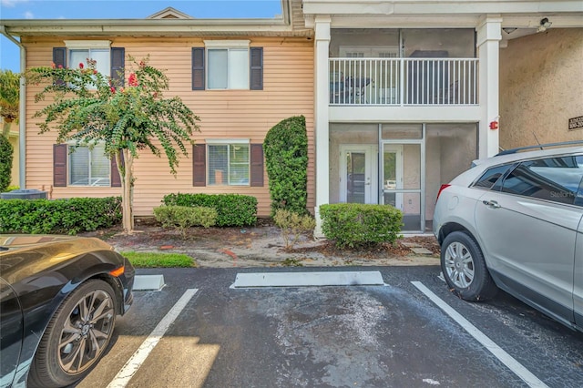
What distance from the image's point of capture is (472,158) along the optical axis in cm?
716

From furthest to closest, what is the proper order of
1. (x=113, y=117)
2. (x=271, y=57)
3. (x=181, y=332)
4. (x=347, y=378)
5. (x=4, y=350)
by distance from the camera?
(x=271, y=57)
(x=113, y=117)
(x=181, y=332)
(x=347, y=378)
(x=4, y=350)

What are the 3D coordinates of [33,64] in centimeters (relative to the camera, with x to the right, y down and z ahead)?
(-804, -404, 880)

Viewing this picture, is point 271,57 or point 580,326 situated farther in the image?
point 271,57

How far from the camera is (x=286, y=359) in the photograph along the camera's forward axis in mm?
2295

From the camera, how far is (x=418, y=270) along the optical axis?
4422 mm

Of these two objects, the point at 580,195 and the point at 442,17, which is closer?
the point at 580,195

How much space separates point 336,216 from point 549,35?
778cm

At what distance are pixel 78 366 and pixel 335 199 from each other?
6978mm

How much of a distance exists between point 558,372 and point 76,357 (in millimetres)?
3580

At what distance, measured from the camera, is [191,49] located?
8.92 meters

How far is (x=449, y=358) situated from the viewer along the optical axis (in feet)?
7.55

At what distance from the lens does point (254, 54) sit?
29.2ft

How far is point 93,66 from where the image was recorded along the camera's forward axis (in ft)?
22.8

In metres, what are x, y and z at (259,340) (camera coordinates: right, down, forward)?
(-0.29, 1.33, 2.57)

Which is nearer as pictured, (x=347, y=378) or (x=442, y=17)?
(x=347, y=378)

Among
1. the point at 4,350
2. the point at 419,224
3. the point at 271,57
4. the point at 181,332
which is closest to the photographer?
the point at 4,350

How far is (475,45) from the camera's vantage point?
7.28m

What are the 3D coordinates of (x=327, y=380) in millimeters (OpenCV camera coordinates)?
(262, 1357, 2057)

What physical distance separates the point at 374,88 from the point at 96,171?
893 centimetres

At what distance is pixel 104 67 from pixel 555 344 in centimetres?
1166

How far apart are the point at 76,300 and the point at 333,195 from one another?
695cm

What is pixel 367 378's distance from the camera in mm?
2072
